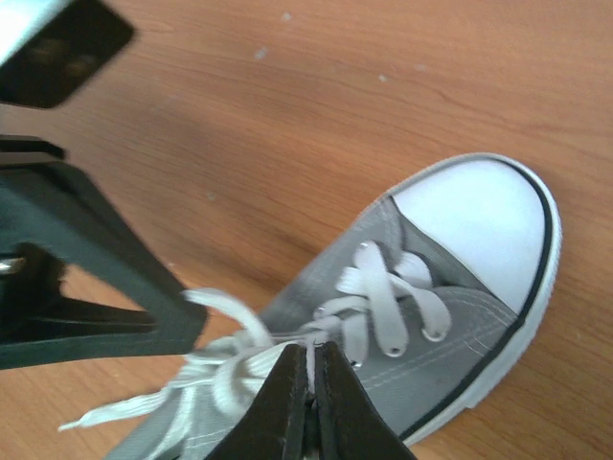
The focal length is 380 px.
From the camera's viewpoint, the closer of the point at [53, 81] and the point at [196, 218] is the point at [53, 81].
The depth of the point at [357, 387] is 6.6 centimeters.
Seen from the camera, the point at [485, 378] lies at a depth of 14.7 centimeters.
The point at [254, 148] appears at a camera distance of 25.4 centimeters.
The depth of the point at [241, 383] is 12.4 centimeters.
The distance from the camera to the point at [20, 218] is 10.5 centimeters.
